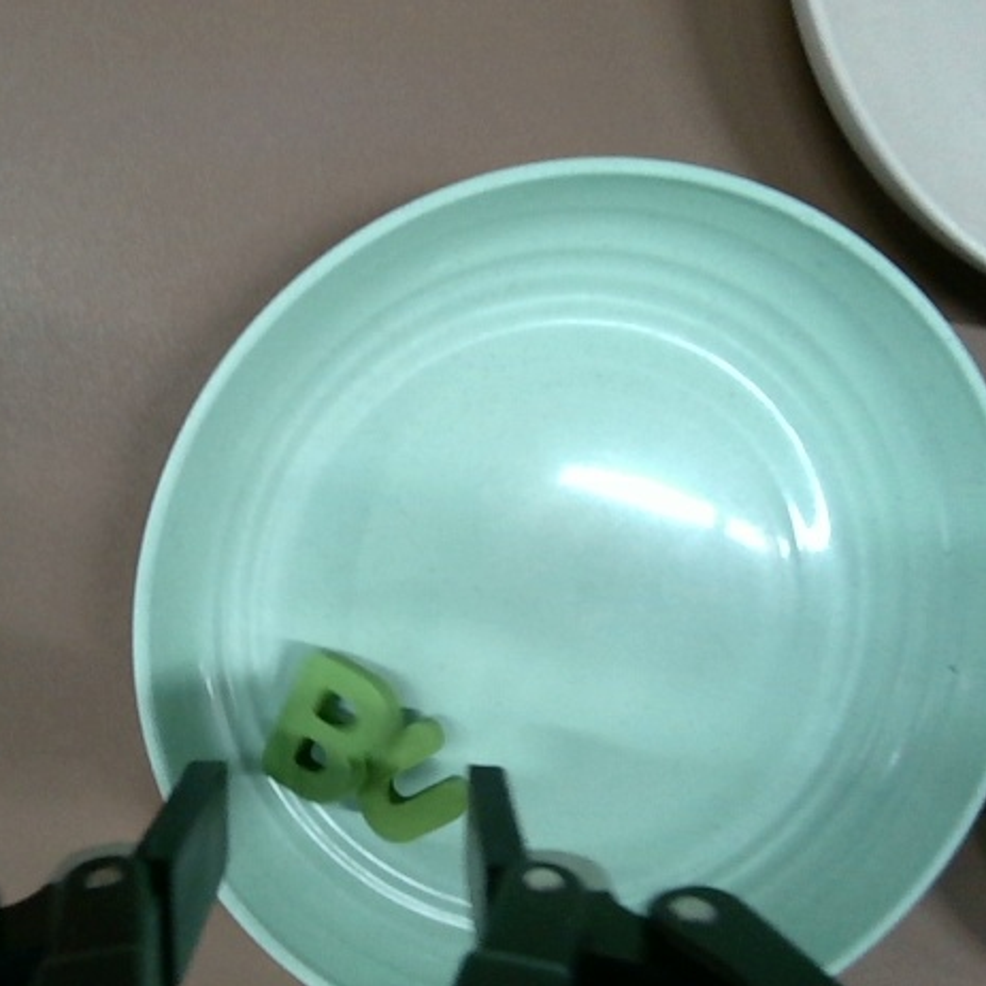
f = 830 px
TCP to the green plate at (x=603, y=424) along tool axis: 3.7 cm
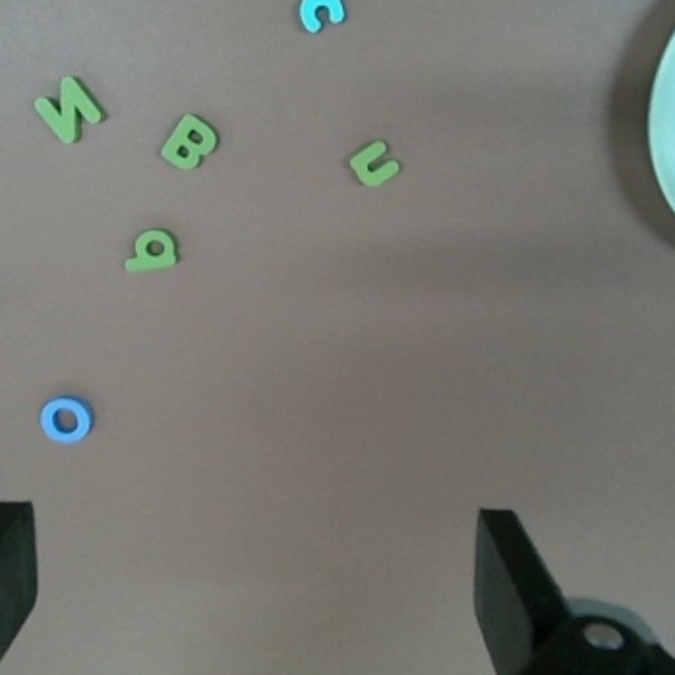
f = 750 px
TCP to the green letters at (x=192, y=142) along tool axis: 30.6 cm
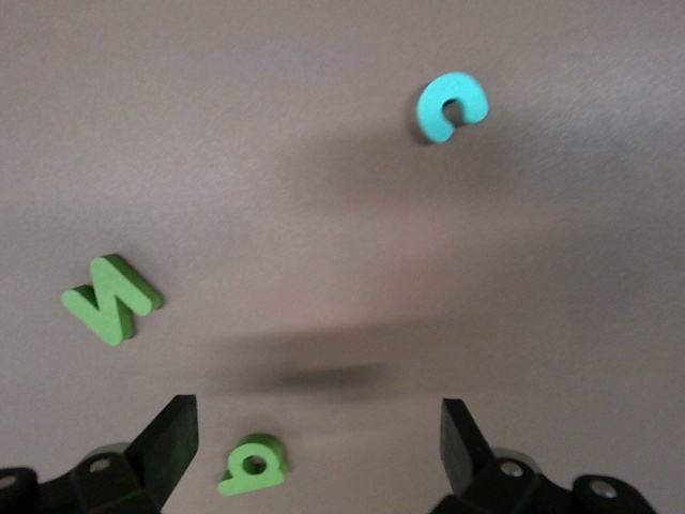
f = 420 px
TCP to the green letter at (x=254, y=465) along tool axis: 2.9 cm
